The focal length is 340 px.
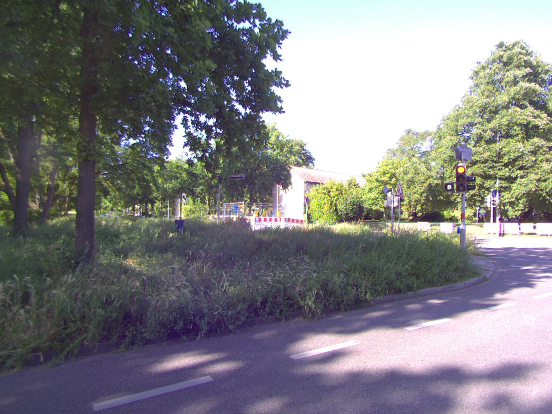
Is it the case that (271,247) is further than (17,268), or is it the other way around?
(271,247)

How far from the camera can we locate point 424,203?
38053 millimetres

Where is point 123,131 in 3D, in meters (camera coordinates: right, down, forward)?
(-3.54, -1.69, 7.81)

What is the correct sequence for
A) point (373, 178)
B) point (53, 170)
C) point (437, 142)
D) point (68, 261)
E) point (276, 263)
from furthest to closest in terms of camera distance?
point (373, 178), point (437, 142), point (53, 170), point (276, 263), point (68, 261)

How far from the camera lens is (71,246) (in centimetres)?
537

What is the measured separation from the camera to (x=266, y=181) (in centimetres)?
3475

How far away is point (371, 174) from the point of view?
134ft

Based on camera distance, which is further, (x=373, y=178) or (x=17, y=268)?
(x=373, y=178)

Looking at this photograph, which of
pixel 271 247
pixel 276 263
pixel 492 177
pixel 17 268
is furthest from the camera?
pixel 492 177

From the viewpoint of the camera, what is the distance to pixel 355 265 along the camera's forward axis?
21.5ft

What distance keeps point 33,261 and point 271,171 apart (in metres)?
26.4

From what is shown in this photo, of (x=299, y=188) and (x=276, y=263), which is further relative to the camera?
(x=299, y=188)

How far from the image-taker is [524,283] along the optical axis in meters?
7.94

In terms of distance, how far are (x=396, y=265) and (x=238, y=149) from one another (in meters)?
4.05

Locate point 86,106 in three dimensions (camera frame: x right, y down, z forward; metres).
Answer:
(-3.08, -1.56, 5.42)

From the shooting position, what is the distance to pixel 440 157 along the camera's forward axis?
32639 mm

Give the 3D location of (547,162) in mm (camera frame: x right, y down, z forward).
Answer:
(19442, -3081, 24966)

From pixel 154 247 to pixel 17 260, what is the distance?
327 cm

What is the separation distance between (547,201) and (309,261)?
28.7 metres

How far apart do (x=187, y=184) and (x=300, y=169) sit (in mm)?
27934

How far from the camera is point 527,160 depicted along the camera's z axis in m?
27.4

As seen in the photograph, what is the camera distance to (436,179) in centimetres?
3136

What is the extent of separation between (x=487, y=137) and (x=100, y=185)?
167 feet
